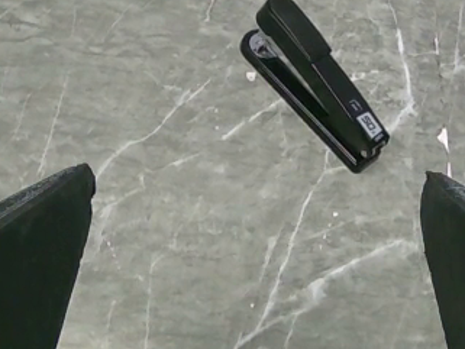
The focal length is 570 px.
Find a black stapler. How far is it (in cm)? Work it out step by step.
Position in the image: (323, 96)
Edge pixels: (256, 15), (380, 150)
Apparent span = √((380 − 256)² + (150 − 15)²) = 183 px
True span ≈ 14.4 cm
Depth = focal length × true span / apparent span = 570 × 14.4 / 183 = 44.9 cm
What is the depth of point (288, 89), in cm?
47.0
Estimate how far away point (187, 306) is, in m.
0.360
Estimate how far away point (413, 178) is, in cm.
46.4
